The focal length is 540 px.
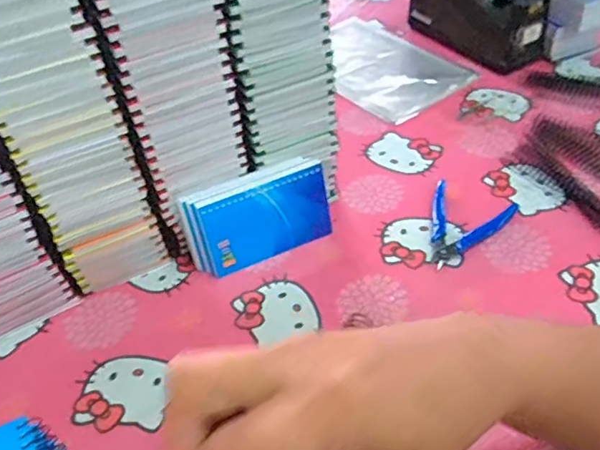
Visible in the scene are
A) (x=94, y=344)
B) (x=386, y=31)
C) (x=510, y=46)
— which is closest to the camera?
(x=94, y=344)

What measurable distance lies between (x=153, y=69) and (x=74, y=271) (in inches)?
8.09

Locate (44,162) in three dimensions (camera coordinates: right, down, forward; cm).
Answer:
(-20.2, -5.0, 42.0)

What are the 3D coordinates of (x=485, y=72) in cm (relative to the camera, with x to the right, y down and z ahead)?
(25.5, -21.0, 77.9)

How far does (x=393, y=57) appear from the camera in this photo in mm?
815

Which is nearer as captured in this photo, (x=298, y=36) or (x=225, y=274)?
(x=298, y=36)

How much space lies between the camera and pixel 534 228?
0.567 metres

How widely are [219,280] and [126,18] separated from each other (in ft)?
0.820

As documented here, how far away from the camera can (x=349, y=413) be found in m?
0.158

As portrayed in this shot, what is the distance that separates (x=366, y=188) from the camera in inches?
24.35

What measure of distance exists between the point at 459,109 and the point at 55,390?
580 mm

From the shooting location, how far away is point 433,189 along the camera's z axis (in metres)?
0.610

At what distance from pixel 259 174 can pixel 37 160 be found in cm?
20.2

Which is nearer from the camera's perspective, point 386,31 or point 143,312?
point 143,312

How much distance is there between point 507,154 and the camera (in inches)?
25.53

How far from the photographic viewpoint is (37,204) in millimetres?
436

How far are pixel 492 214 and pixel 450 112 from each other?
192 mm

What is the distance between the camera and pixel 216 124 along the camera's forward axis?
47.6 cm

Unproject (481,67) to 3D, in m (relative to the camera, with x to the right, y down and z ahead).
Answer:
(0.252, -0.218, 0.786)

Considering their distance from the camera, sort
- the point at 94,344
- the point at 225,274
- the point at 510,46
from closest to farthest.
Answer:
the point at 94,344, the point at 225,274, the point at 510,46

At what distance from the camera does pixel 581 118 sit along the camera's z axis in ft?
2.233

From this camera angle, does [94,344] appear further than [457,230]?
No

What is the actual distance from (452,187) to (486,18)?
31.1 centimetres
